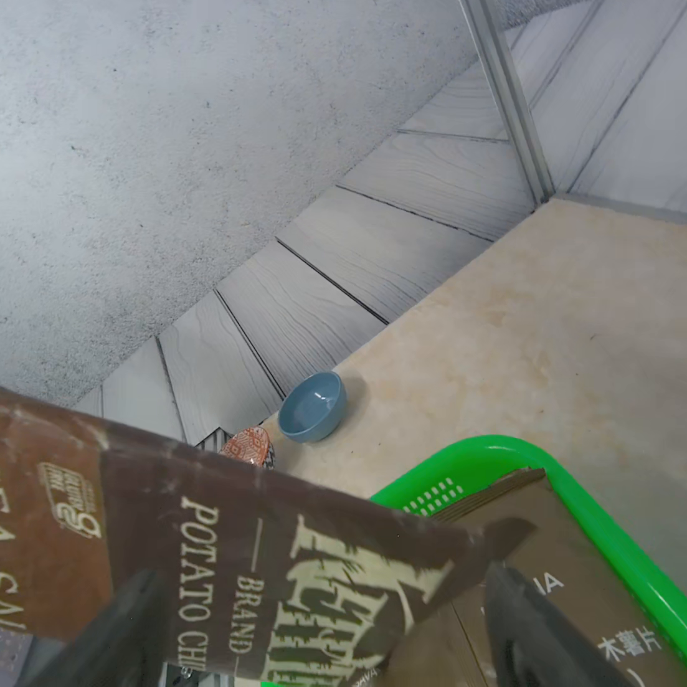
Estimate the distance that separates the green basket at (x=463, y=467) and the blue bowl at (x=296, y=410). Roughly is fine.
~33 cm
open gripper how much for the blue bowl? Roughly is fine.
~11 cm
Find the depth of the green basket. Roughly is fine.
~35 cm
